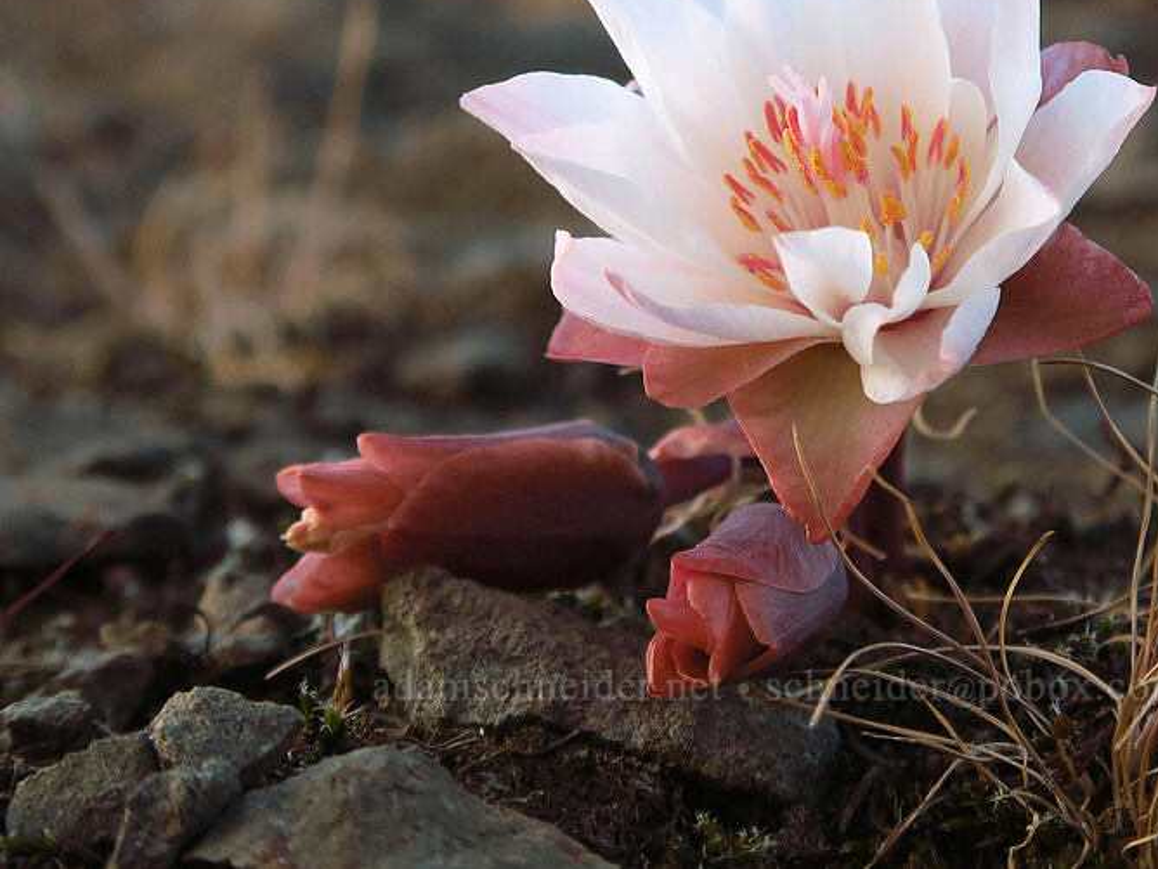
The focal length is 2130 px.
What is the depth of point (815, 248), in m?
0.154
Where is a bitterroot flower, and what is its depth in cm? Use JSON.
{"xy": [827, 169], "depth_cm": 16.6}
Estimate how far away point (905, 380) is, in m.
0.152
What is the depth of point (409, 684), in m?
0.172
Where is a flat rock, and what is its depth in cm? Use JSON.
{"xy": [581, 687], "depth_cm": 16.9}
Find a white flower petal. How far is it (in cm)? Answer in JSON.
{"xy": [604, 160], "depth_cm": 16.8}
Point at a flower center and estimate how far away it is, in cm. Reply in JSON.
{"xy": [848, 177], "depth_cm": 16.8}
